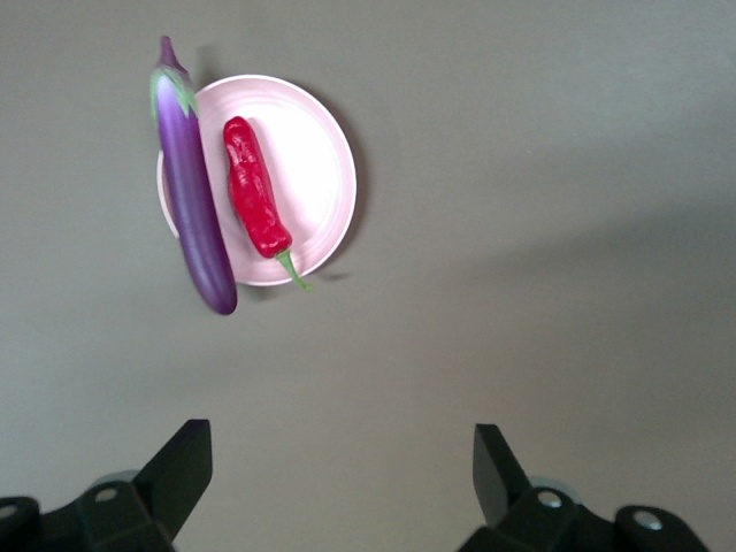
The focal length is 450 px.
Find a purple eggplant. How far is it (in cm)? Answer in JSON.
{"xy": [173, 92], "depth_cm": 38.2}
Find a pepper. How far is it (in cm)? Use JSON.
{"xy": [251, 190], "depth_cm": 41.7}
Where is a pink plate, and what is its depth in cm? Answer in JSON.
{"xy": [303, 140], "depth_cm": 43.2}
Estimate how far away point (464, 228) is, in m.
0.437
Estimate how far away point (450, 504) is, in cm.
51.0
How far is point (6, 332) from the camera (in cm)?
52.9
